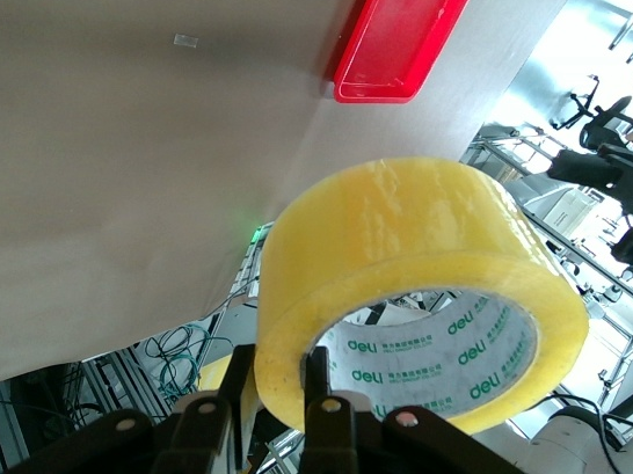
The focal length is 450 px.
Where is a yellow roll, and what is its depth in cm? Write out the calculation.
Position in the image: (392, 227)
Opposite edges: (260, 291), (579, 298)
Size in the image = sqrt((579 - 260)**2 + (298 - 291)**2) = 319 px
True size ~ 9.6 cm
Depth = focal length * true size / size in the image = 450 * 9.6 / 319 = 13.5 cm
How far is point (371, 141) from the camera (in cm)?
103.4
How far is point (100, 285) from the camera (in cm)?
74.2
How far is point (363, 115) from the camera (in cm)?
93.7
